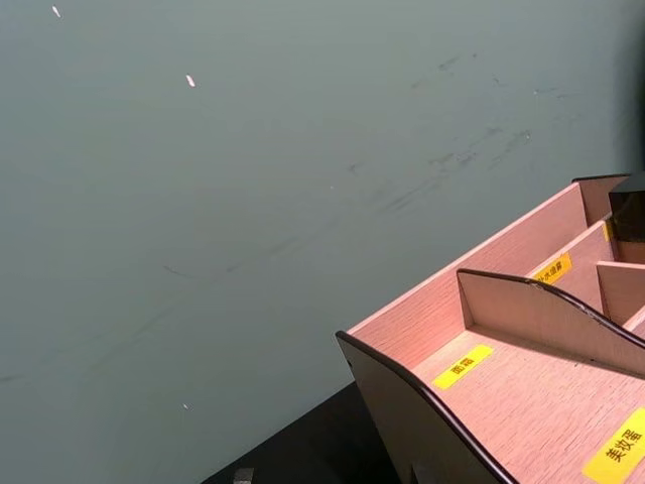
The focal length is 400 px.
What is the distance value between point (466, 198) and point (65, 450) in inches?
19.13

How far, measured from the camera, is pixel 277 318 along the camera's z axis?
16.24 inches

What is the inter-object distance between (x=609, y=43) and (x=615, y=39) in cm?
1.2

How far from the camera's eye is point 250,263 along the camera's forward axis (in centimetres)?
39.4

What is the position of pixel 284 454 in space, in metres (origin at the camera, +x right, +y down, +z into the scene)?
(-0.037, 0.206, 0.372)

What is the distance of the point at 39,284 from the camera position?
333mm

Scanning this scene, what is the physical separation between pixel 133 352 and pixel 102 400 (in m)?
0.052

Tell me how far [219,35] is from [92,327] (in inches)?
11.20

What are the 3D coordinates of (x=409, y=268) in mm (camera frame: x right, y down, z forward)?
(99, 38, 460)

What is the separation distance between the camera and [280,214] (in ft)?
1.305

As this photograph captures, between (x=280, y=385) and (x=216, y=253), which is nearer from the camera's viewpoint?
(x=216, y=253)

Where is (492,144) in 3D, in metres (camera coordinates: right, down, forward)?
(0.203, -0.110, 0.477)

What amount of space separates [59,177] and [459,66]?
416 mm

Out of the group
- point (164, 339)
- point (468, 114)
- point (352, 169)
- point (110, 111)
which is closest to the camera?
point (110, 111)

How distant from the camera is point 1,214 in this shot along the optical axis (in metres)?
0.316

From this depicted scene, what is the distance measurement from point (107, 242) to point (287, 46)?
0.244 meters

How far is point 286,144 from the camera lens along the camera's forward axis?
0.390 metres

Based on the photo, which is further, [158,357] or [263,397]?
[263,397]

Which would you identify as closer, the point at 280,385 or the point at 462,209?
the point at 280,385

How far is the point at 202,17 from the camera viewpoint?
34.7cm

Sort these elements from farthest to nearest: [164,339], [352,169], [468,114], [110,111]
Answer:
1. [468,114]
2. [352,169]
3. [164,339]
4. [110,111]

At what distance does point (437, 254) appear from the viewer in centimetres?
47.1

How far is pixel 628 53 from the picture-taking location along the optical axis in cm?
53.6
